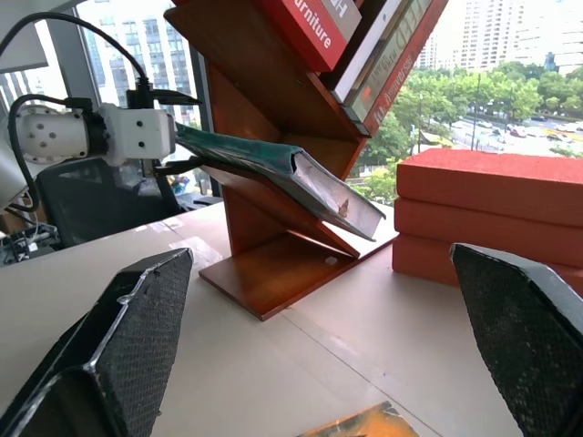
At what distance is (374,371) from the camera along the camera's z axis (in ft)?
1.09

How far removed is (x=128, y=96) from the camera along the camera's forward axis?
35.2 cm

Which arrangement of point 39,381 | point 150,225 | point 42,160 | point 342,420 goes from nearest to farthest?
1. point 39,381
2. point 342,420
3. point 42,160
4. point 150,225

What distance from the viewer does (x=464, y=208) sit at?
16.35 inches

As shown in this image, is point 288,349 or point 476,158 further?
point 476,158

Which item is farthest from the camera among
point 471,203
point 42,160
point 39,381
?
point 471,203

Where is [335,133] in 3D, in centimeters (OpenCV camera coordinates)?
(6.0, -10.5, 44.0)

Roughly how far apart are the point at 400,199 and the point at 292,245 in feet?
0.64

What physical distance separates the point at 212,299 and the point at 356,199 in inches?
9.24

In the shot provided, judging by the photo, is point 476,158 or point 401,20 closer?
point 401,20

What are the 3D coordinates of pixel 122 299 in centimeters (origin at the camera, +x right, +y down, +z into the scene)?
(-3.2, 1.6, 6.9)

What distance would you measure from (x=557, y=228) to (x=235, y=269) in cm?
39.1

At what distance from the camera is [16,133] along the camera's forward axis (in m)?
0.31

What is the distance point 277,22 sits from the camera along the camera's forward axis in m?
0.31

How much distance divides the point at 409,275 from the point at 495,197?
5.85 inches

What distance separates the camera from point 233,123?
489 millimetres

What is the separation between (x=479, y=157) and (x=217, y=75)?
35.5 cm

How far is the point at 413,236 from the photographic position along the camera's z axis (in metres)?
0.47

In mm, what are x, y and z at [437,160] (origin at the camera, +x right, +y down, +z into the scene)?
(194, -75, 458)

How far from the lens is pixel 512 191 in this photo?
378 millimetres

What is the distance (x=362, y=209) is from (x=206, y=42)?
9.58 inches

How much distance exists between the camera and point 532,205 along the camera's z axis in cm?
36.9
